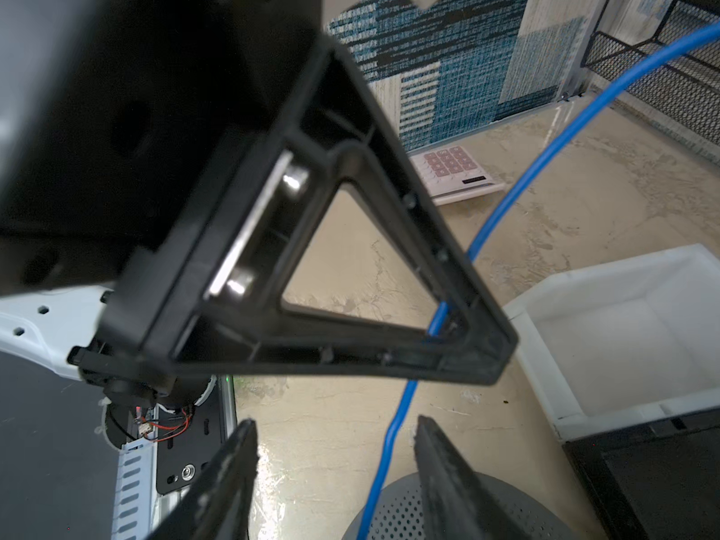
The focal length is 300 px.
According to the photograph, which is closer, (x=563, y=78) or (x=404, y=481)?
(x=404, y=481)

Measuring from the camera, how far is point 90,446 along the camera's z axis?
0.322 meters

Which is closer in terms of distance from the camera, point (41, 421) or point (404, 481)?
point (404, 481)

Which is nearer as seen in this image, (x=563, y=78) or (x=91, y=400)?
(x=91, y=400)

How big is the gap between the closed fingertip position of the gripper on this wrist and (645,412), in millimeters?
268

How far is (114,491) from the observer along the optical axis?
0.298 m

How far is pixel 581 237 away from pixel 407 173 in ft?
1.501

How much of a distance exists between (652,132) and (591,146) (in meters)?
0.096

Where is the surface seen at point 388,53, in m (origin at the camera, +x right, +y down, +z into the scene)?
(0.043, -0.315, 0.473)

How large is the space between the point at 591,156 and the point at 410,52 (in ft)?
1.055

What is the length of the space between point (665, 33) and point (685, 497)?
0.576 metres

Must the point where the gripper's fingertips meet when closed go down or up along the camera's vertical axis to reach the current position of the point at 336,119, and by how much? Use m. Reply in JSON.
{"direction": "up", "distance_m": 0.074}

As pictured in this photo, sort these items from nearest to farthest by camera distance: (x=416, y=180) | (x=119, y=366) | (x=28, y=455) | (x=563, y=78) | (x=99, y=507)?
(x=416, y=180) → (x=119, y=366) → (x=99, y=507) → (x=28, y=455) → (x=563, y=78)

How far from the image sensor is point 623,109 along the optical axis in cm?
54.8

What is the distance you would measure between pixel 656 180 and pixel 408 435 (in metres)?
0.488

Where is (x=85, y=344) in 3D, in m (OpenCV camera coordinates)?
(-0.206, 0.052, 0.212)

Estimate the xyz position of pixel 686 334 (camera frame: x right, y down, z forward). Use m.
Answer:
(0.326, 0.060, 0.333)

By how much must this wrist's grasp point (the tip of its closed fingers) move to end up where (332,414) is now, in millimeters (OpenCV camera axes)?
(-22, 95, 232)

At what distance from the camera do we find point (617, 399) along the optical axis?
31.7 cm

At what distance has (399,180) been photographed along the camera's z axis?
63 millimetres

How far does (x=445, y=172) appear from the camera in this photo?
477 millimetres

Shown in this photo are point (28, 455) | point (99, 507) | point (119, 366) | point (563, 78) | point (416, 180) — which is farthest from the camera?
point (563, 78)

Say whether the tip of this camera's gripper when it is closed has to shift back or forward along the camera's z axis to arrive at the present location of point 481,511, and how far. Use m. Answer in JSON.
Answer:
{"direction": "back", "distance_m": 0.031}

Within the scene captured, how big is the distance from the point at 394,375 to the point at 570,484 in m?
0.318

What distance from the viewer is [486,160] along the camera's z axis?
51.9cm

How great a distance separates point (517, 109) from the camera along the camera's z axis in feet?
2.147

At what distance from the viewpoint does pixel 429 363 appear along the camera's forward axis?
7.5 cm
